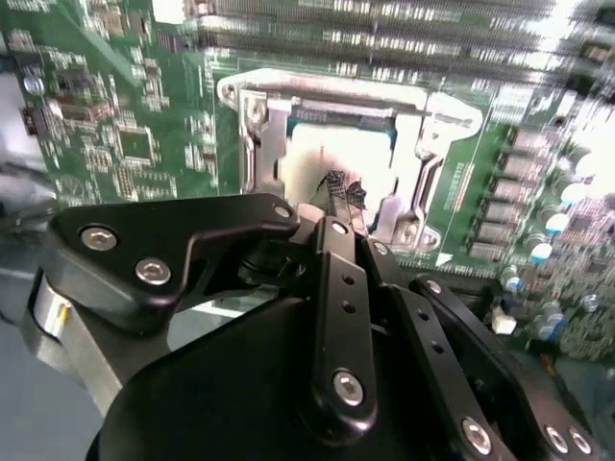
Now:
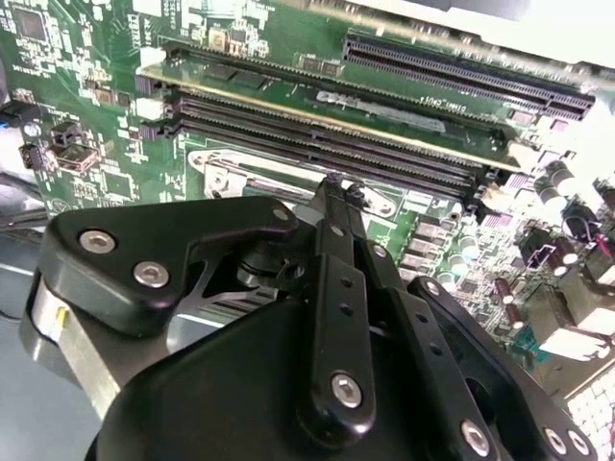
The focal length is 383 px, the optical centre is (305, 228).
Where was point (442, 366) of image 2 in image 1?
on the gripper
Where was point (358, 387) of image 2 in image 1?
on the gripper
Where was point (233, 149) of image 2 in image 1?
[273, 67]
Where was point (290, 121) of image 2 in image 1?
[344, 12]
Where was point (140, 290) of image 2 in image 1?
on the gripper
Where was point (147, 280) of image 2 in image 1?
on the gripper
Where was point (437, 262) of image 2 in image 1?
[537, 193]
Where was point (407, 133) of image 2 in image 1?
out of view
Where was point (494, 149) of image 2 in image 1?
out of view
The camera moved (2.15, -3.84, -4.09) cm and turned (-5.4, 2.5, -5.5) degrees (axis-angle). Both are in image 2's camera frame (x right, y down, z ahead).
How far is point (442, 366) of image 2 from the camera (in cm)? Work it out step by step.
Match in image 1: it moves with the camera, so can't triangulate
Depth ≈ 7.8 cm
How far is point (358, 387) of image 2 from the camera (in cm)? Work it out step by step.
Match in image 1: it moves with the camera, so can't triangulate
Depth ≈ 6.4 cm
